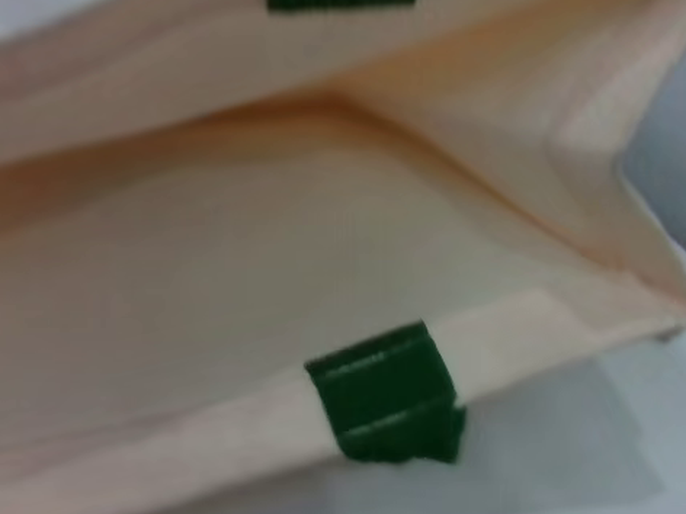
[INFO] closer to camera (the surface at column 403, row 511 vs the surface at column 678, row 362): the surface at column 403, row 511
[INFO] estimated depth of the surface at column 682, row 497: 27 cm
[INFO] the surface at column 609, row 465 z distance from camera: 28 cm
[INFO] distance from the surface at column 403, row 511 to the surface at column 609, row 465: 7 cm
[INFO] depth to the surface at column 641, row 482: 27 cm
